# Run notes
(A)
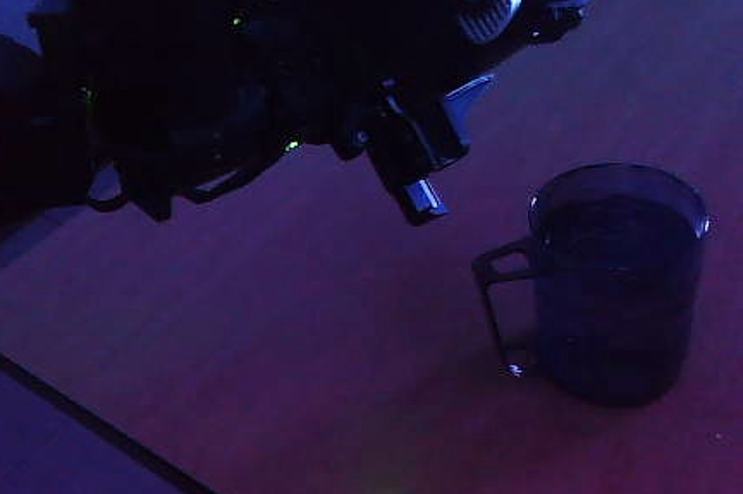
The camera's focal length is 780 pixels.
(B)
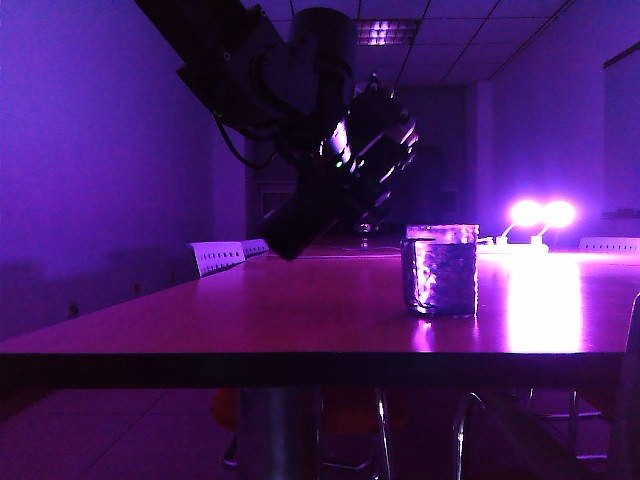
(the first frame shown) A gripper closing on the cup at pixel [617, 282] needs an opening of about 4 inches.
